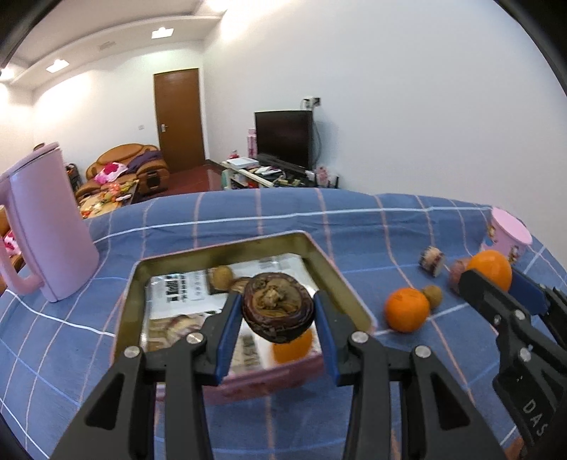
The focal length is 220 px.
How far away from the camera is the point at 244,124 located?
93.19 inches

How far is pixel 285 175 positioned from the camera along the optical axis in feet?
5.26

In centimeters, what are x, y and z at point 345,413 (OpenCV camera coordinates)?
(5.1, 12.9, 11.9)

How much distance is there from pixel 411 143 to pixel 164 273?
1223 millimetres

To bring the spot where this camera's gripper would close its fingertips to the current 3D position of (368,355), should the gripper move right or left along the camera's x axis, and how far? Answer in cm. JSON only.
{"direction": "right", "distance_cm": 3.3}

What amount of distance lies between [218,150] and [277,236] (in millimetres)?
3630

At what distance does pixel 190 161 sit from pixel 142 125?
1.25 metres

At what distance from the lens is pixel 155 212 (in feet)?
0.97

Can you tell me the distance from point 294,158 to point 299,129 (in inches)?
9.58

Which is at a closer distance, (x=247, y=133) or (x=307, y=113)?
(x=307, y=113)

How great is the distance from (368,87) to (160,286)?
1.40 meters

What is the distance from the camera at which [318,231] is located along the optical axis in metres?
0.29

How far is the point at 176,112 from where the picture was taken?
10.443 ft

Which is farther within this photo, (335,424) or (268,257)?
(268,257)

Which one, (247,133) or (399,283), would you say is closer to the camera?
(399,283)

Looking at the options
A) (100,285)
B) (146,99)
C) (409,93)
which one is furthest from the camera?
(146,99)

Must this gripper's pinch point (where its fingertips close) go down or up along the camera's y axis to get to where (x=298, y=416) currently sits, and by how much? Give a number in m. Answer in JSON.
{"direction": "down", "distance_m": 0.094}

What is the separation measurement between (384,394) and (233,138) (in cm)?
317.9

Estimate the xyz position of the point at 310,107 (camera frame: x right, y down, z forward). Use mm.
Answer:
(247, -1018, 1389)

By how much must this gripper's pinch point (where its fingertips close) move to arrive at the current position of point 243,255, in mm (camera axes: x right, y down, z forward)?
(-38, -20, 118)

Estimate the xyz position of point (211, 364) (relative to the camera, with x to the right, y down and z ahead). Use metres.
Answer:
(-0.024, 0.044, 0.067)

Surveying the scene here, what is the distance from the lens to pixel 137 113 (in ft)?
9.03

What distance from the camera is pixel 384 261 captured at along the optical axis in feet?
0.89

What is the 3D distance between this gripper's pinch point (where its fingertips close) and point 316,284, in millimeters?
117

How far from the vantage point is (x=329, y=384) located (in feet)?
0.47

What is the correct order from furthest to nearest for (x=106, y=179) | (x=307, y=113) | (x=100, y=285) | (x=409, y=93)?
(x=106, y=179), (x=307, y=113), (x=409, y=93), (x=100, y=285)

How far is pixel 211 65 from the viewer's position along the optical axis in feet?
8.77
